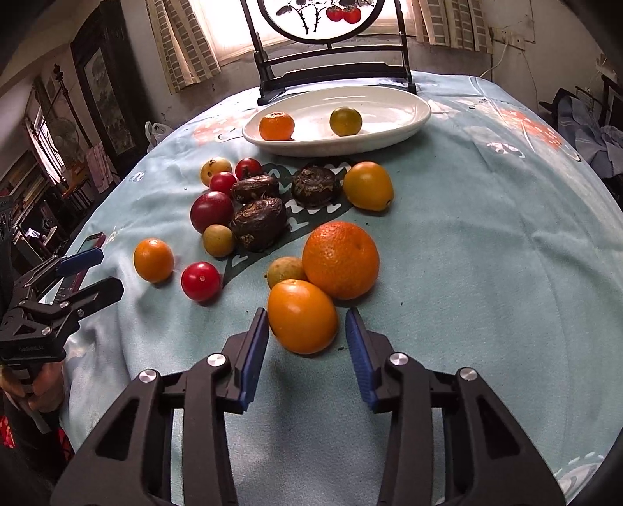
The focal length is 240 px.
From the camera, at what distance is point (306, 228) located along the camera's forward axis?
0.189 metres

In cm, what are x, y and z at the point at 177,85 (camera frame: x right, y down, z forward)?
(-68.3, -87.6, 87.6)

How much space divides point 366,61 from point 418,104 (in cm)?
89.0

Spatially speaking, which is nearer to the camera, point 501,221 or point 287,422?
point 287,422

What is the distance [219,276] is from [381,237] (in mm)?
117

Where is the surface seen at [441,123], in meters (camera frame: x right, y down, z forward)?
(0.184, -0.180, 0.259)

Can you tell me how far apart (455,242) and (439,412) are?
111 millimetres

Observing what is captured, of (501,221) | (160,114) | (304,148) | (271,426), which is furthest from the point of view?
(160,114)

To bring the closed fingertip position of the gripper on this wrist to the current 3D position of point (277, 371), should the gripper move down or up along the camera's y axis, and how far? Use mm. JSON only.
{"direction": "down", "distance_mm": 27}

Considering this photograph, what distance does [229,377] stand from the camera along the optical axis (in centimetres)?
7.2

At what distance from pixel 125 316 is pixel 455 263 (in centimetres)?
25.6

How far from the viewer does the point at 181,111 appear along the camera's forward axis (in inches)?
47.21

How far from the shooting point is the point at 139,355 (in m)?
0.134

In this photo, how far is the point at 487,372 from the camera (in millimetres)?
87

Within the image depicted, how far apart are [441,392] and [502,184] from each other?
0.688ft

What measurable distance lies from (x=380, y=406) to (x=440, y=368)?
57 millimetres

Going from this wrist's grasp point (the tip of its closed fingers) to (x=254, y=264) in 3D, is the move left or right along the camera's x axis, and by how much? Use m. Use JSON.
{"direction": "left", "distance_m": 0.041}

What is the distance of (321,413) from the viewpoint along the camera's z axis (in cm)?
9.9

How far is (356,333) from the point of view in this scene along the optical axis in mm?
96

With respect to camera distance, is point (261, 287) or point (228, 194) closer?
point (261, 287)

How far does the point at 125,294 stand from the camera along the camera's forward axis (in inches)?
6.73

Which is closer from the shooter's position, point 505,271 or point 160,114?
point 505,271

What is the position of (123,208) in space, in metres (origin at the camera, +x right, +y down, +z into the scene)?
(-0.317, -0.078, 0.314)

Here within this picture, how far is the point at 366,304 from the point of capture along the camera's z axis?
0.135 m

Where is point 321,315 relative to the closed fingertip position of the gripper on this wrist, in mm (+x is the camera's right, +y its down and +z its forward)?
(5, -8, -21)

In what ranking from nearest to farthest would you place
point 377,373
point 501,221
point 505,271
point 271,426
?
point 377,373 < point 271,426 < point 505,271 < point 501,221

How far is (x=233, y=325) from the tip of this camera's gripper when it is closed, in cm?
5.2
